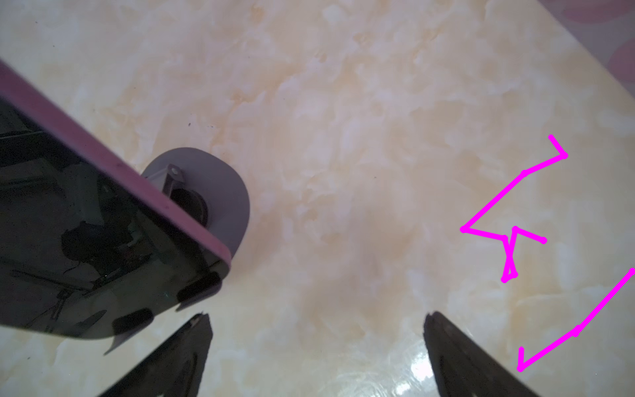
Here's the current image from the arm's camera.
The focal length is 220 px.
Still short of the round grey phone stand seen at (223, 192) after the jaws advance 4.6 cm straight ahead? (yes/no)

yes

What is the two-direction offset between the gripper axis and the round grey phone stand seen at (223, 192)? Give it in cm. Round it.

6 cm to the left and 3 cm up should do it.

